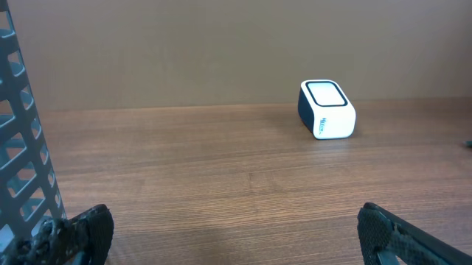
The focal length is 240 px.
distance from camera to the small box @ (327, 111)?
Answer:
approximately 46.2 cm
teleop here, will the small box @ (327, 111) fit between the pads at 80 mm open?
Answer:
no
